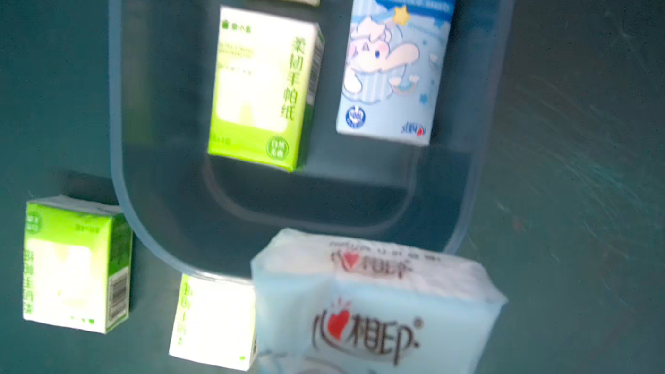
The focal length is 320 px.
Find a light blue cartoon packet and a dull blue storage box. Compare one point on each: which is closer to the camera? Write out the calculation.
Light blue cartoon packet: pixel (376, 317), depth ≈ 6.3 cm
Dull blue storage box: pixel (388, 195), depth ≈ 20.3 cm
Comparison: 6.3 < 20.3
Answer: light blue cartoon packet
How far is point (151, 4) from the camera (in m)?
0.14
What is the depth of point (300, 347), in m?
0.07
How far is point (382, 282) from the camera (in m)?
0.06
